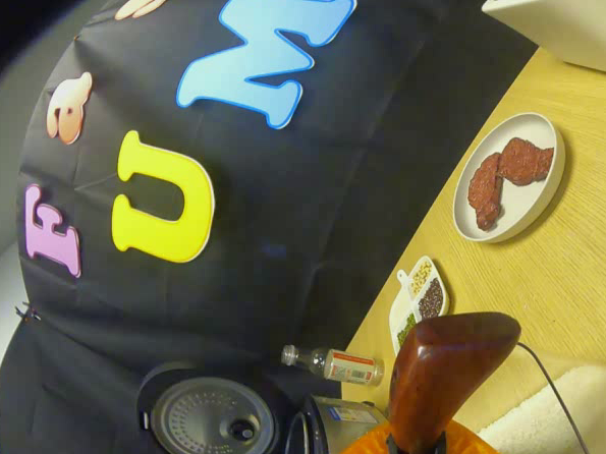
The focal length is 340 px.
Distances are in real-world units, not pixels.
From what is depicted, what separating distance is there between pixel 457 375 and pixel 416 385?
0.039 ft

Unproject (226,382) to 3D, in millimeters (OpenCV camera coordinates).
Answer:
(-118, 221, 386)

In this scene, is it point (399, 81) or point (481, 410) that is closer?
point (481, 410)

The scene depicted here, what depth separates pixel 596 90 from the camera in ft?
0.83

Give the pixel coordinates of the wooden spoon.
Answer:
(439,379)

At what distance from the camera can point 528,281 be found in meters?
0.28

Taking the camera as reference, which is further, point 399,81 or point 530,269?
point 399,81

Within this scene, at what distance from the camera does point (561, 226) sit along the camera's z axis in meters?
0.26

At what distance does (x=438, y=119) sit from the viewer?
0.56 meters

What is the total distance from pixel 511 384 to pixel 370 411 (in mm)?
214

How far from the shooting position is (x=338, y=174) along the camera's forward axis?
2.096 ft

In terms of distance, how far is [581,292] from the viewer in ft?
0.66

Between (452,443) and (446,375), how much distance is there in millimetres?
49

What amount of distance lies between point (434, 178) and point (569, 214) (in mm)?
365

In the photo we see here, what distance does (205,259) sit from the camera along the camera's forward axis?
76.2 cm

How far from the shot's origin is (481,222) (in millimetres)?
378

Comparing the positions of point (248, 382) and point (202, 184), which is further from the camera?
point (202, 184)

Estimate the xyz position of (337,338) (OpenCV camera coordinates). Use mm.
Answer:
(81, 330, 811)
